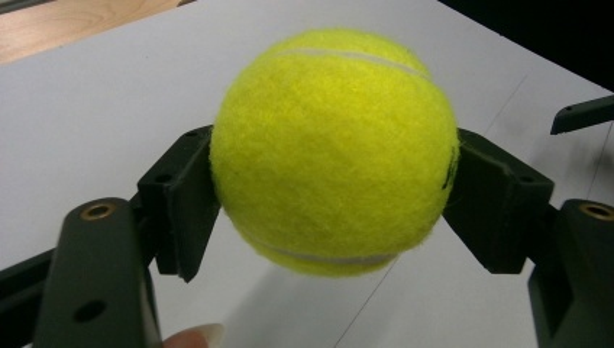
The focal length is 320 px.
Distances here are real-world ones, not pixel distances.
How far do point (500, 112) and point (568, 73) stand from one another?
0.149m

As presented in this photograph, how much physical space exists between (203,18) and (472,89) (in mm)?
279

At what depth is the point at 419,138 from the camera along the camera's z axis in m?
0.076

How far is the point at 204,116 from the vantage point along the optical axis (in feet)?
0.780

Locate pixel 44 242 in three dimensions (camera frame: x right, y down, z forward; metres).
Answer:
(-0.142, 0.037, 0.169)

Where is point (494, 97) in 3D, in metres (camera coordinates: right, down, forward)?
(0.188, -0.077, 0.313)

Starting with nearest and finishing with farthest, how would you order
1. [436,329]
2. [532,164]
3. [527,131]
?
[436,329], [532,164], [527,131]

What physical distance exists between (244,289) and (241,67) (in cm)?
19.0

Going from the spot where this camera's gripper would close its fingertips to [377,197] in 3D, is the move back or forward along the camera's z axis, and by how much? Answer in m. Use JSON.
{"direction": "back", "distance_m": 0.033}

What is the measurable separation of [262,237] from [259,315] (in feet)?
0.325

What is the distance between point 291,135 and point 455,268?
0.176 m

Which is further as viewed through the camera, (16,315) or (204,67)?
(204,67)

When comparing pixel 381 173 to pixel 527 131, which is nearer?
pixel 381 173

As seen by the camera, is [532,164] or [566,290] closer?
[566,290]

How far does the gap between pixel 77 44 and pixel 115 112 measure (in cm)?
9.0

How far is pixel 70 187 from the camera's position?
0.189m

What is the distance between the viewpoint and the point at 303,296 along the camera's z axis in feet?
0.574

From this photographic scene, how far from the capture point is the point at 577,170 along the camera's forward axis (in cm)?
27.4

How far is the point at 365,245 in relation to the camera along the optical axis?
80 millimetres

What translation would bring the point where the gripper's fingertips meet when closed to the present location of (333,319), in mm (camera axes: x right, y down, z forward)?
(10, 84, 63)

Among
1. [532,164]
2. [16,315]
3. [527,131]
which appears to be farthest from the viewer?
[527,131]

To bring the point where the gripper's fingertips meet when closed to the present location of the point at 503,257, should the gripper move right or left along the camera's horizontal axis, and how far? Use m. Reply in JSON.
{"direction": "right", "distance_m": 0.047}

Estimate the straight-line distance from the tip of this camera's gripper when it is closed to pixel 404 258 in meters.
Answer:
0.122

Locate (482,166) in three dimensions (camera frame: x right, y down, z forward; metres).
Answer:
(0.049, -0.002, 0.086)

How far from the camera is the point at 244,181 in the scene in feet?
0.267

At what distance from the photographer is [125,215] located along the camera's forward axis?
7.1 centimetres

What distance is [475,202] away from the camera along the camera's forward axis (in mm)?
90
